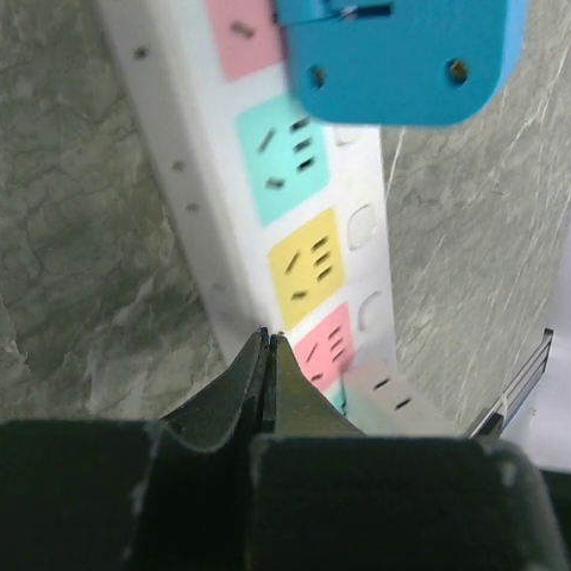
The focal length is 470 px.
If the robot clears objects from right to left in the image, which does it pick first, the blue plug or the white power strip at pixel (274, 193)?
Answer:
the blue plug
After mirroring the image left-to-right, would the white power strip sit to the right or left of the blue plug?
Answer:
right
